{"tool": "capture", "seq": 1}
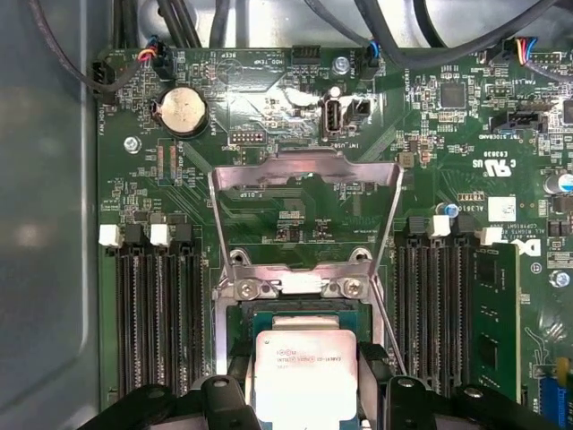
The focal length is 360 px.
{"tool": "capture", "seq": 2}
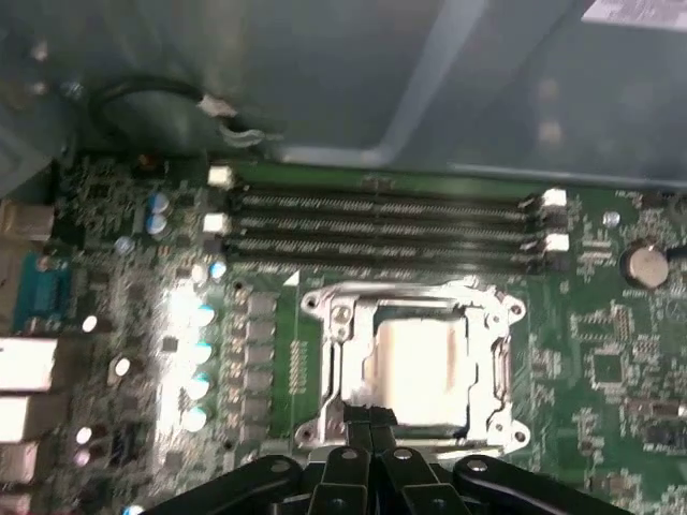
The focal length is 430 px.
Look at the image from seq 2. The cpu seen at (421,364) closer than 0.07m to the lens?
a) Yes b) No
b)
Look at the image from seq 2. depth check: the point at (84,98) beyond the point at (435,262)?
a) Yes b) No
b)
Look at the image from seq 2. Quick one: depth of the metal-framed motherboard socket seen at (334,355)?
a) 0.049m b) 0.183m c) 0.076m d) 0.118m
b)
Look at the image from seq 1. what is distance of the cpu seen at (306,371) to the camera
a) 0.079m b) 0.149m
b)
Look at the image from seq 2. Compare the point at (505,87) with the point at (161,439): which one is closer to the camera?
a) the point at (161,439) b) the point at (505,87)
b)
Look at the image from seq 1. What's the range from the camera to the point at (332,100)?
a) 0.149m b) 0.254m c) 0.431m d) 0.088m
a)
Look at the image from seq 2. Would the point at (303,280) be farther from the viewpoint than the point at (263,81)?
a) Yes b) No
a)
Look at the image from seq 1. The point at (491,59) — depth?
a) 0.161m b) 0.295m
a)
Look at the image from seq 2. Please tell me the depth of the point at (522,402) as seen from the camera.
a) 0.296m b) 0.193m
b)
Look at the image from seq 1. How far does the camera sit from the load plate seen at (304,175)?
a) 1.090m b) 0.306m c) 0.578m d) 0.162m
d)
